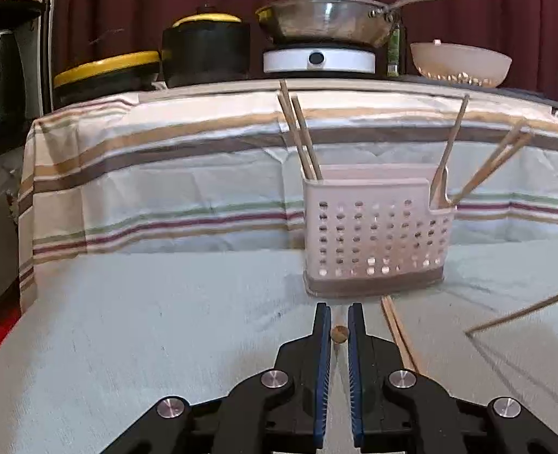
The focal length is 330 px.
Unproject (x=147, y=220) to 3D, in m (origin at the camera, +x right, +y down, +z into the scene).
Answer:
(-0.259, -0.013, 0.625)

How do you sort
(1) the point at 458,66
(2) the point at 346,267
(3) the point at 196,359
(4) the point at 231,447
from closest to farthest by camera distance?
(4) the point at 231,447, (3) the point at 196,359, (2) the point at 346,267, (1) the point at 458,66

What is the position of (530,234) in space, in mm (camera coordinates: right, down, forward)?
(508, 13, 546)

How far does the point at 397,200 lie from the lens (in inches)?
13.79

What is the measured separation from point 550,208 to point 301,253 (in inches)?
20.16

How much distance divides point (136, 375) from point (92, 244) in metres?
0.428

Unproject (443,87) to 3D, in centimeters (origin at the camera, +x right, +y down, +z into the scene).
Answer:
(31.1, -27.9, 55.9)

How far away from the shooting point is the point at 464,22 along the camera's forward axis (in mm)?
840

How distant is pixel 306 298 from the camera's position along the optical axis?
1.315 ft

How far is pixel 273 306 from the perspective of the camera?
0.392 m

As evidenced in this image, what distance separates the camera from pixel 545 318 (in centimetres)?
30.4

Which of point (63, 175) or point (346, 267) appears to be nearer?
point (346, 267)

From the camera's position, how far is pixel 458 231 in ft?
1.887

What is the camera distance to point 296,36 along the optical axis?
0.605 metres

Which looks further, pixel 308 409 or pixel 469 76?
pixel 469 76

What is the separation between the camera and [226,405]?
68mm

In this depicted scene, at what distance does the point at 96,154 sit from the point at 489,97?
0.783m

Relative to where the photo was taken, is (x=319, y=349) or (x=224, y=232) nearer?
(x=319, y=349)

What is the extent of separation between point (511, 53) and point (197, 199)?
3.455 ft

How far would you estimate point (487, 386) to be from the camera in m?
0.244

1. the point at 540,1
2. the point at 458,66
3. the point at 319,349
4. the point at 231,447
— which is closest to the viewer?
the point at 231,447

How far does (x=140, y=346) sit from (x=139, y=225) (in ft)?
1.119

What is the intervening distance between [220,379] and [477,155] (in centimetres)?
54.3
